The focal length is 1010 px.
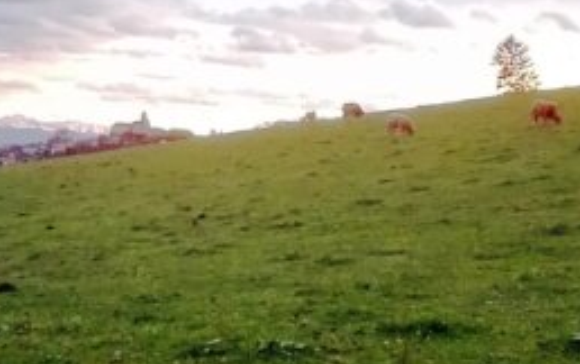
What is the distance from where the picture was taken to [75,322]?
898 inches

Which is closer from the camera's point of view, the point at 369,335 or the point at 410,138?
the point at 369,335

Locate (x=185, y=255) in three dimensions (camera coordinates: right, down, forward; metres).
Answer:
(-3.41, 2.38, 32.68)

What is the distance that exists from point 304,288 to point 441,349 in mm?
6966

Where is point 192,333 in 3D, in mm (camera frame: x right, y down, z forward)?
(-2075, 3206, 21273)

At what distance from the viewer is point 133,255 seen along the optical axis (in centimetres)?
3303

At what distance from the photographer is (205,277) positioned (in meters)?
28.3

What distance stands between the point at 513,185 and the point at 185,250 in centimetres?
1472

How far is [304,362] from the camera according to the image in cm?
1901

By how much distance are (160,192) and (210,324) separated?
98.9 feet

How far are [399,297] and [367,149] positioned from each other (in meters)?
36.0

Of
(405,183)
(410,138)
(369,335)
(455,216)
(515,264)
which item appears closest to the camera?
(369,335)

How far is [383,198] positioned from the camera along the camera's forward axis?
137 ft

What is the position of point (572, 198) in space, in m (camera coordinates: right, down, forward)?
(9.87, 0.59, 36.55)

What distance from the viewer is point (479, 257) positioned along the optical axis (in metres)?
28.8

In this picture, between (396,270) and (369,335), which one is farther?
(396,270)

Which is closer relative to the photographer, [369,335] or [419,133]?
[369,335]

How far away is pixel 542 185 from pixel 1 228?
868 inches

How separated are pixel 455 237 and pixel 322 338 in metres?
12.4

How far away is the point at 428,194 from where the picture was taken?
4157 centimetres

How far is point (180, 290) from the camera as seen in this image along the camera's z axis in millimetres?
26329

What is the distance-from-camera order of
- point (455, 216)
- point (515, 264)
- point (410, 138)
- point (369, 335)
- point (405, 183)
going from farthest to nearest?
point (410, 138) > point (405, 183) > point (455, 216) > point (515, 264) > point (369, 335)

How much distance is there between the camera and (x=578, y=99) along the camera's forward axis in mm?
71305
